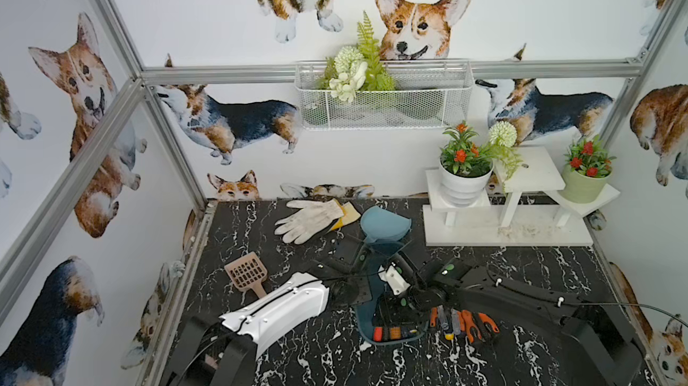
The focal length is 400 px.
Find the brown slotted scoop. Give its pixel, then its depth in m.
(249, 271), 1.072 m
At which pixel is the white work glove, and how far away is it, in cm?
(311, 217), 117.0 cm
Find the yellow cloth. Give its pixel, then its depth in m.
(349, 214), 1.186 m
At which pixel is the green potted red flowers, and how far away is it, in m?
(589, 165), 0.933 m
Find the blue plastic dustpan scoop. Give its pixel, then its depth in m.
(377, 224), 1.178 m
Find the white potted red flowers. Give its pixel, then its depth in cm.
(464, 165), 88.8 cm
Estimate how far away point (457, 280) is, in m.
0.64
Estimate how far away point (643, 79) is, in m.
0.96
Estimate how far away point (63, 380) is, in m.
0.71
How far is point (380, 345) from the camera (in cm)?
91.6
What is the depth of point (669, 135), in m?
0.90
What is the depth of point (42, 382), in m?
0.66
